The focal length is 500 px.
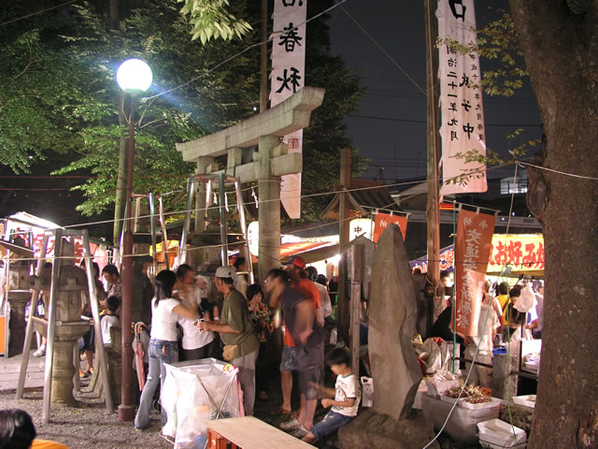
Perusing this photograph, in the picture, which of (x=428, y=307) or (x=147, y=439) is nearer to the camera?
(x=147, y=439)

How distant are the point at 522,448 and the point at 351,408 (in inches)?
84.6

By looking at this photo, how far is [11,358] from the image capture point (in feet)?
40.3

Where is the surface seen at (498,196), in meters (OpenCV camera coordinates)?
(14.16, -1.96, 35.47)

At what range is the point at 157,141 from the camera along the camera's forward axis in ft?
51.9

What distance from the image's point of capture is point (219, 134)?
1190 centimetres

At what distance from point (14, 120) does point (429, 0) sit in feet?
35.5

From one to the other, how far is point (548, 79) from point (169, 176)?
1362 centimetres

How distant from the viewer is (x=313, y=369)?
702cm

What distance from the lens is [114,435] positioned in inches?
270

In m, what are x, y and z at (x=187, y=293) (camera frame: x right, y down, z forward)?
(-1.63, 1.00, 7.28)

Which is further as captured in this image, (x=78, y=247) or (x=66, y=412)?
(x=78, y=247)

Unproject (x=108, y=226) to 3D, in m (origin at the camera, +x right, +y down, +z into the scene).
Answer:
(-10.45, 0.13, 27.47)

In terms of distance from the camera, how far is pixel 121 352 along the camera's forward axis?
334 inches

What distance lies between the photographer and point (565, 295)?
14.7 ft

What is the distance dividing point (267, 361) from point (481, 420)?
13.2ft

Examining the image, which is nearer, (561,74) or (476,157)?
(561,74)

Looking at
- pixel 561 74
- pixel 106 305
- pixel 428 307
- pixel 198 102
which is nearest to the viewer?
pixel 561 74

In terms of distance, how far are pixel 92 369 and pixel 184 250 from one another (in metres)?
3.80

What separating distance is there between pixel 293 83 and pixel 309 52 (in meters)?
9.16

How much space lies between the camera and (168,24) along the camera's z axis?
15773 mm

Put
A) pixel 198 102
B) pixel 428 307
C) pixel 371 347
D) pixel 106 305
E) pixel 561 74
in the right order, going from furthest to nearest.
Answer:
pixel 198 102 → pixel 428 307 → pixel 106 305 → pixel 371 347 → pixel 561 74

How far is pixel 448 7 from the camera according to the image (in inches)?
463
